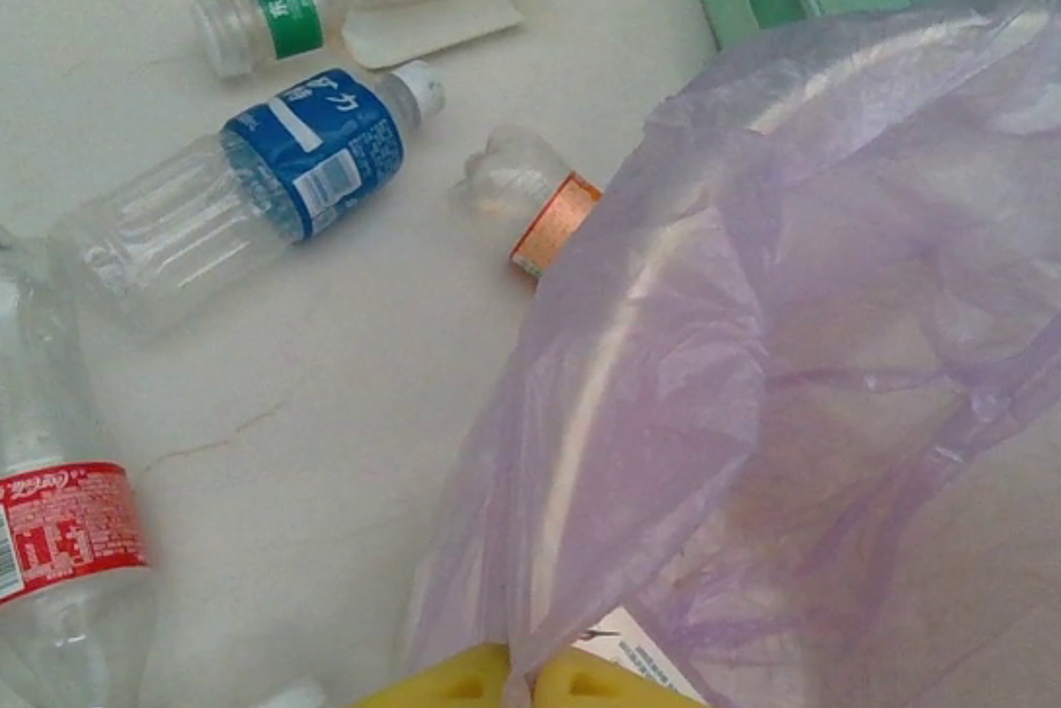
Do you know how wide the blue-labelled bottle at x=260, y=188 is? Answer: 6.3 centimetres
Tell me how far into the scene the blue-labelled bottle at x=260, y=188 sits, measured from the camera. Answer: 36.0 centimetres
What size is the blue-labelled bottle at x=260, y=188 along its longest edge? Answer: 20.9 centimetres
